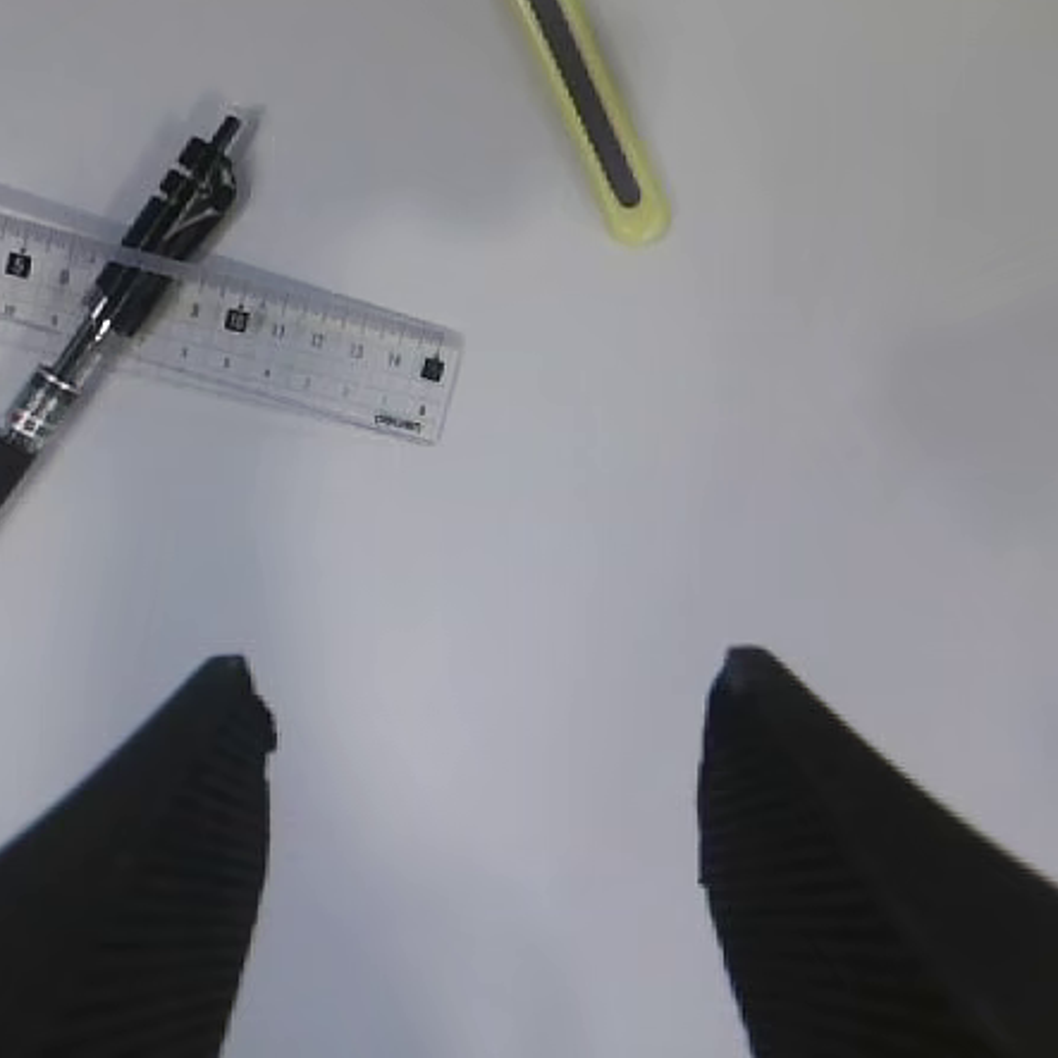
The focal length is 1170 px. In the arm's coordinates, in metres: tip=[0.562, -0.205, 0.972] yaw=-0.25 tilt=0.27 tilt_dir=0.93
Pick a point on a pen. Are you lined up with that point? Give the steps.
Pen: pixel (180, 220)
Going straight down, the gripper lands at: (393, 415)
Offset right in the picture ≈ -0.049 m
Offset up in the picture ≈ 0.048 m
Picture right, in the arm's axes = (cos(yaw), sin(yaw)) = (cos(-0.25), sin(-0.25)) = (0.969, -0.247)
Picture up, in the arm's axes = (-sin(yaw), cos(yaw)) = (0.247, 0.969)
Move = offset right × picture right + offset up × picture up = -0.049 × (0.969, -0.247) + 0.048 × (0.247, 0.969) = (-0.036, 0.059) m
New position = tip + move = (0.562, -0.205) + (-0.036, 0.059) = (0.526, -0.146) m
Length of the move = √((-0.036)² + 0.059²) = 0.069 m
Lined up (within 0.02 m)? 0.069 ≥ 0.02, so no
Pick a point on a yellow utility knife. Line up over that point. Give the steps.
Yellow utility knife: pixel (646, 208)
Going straight down, the gripper lands at: (393, 415)
Offset right in the picture ≈ 0.065 m
Offset up in the picture ≈ 0.051 m
Picture right, in the arm's axes = (cos(yaw), sin(yaw)) = (cos(-0.25), sin(-0.25)) = (0.969, -0.247)
Picture up, in the arm's axes = (-sin(yaw), cos(yaw)) = (0.247, 0.969)
Move = offset right × picture right + offset up × picture up = 0.065 × (0.969, -0.247) + 0.051 × (0.247, 0.969) = (0.076, 0.033) m
New position = tip + move = (0.562, -0.205) + (0.076, 0.033) = (0.638, -0.172) m
Length of the move = √(0.076² + 0.033²) = 0.083 m
Already lined up (within 0.02 m)? 0.083 ≥ 0.02, so no
